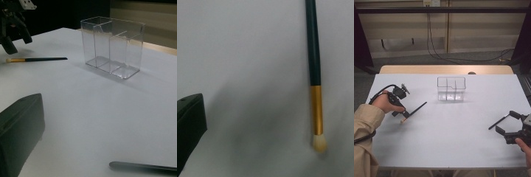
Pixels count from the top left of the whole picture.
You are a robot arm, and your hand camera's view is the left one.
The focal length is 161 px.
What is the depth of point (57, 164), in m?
0.18
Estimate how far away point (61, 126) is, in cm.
22.9
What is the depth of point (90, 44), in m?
0.35
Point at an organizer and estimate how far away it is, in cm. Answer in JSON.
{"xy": [112, 46], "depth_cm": 30.9}
